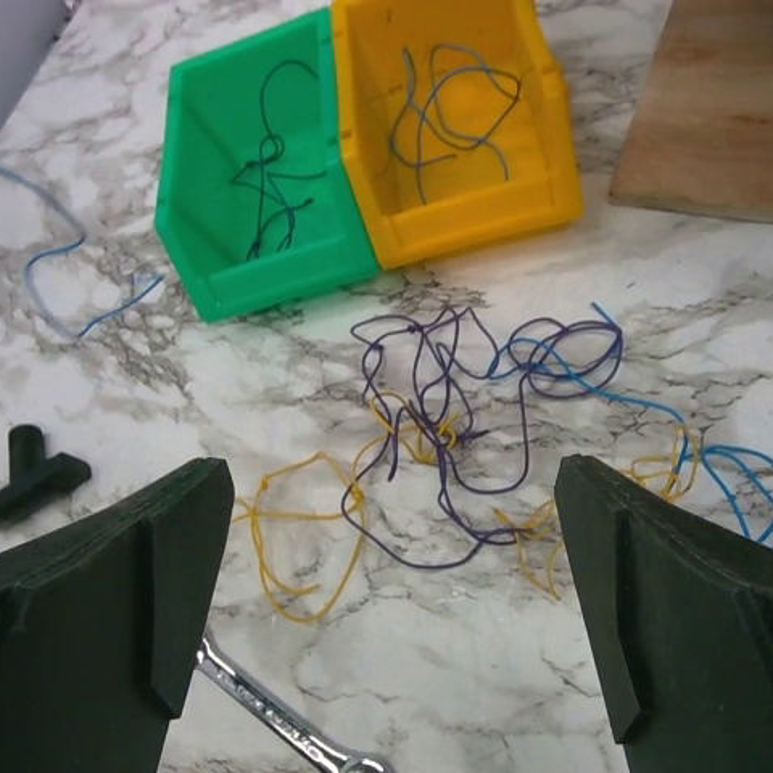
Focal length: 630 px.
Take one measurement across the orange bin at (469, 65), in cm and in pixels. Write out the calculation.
Physical size ≈ 12.4 cm
Edges: (339, 137), (567, 106)
Apparent size = √((567 − 339)² + (137 − 106)²) = 230 px
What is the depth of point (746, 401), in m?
0.307
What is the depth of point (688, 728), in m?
0.082
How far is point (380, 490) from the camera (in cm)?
34.7
